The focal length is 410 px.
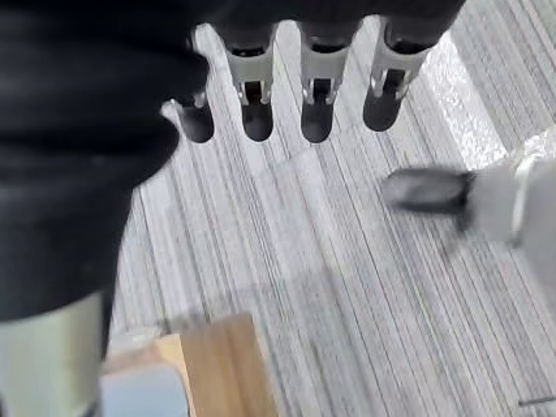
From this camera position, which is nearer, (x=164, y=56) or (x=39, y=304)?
(x=164, y=56)

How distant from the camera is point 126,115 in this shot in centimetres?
6.1

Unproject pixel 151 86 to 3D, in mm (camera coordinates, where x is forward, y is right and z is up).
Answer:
(61, -19, 18)

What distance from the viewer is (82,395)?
0.115 metres

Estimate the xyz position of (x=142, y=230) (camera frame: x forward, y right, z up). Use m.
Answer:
(0.918, -0.306, -0.048)

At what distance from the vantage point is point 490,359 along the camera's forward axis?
0.607 m

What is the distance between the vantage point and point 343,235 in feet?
2.291

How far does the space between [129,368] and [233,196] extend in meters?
0.350

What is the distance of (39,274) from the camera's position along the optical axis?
0.076 m

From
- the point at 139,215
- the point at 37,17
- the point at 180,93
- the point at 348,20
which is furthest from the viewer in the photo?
the point at 139,215

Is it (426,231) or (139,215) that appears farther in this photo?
(139,215)

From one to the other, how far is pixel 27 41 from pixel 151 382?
63.2 centimetres

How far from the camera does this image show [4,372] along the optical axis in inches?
3.66

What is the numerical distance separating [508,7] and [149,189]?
734 mm

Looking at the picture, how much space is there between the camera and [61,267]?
0.253 ft

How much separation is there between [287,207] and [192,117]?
0.576 meters

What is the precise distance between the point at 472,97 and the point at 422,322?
34.1 cm

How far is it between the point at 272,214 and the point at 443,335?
13.09 inches

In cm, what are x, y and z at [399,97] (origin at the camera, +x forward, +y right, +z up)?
(15.8, 4.6, 4.3)

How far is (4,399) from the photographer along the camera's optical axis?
101 millimetres

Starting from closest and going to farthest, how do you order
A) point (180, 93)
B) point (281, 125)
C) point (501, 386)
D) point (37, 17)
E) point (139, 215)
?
point (37, 17)
point (180, 93)
point (501, 386)
point (281, 125)
point (139, 215)

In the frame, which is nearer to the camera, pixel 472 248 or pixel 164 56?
pixel 164 56

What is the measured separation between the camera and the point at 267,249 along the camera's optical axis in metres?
0.763
